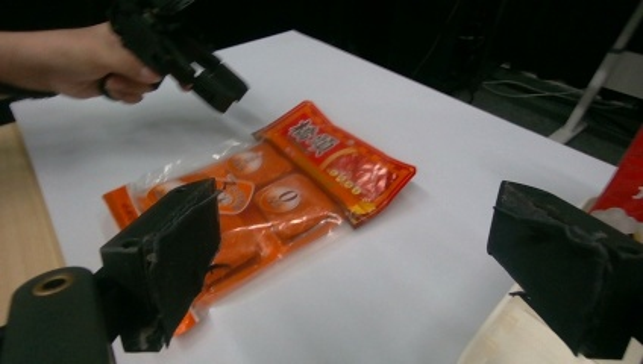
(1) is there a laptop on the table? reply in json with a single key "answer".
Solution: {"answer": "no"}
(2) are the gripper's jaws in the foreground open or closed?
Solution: they're open, with a wide gap between them.
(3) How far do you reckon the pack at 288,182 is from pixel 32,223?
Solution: 24.9 cm
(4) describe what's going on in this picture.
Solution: a white table has shiny orange and red packaging lying on it, seen between two black gripper jaws. a person's hand reaches in from the upper left holding a black device. the background is mostly dark, and something red is partly visible at the right edge.
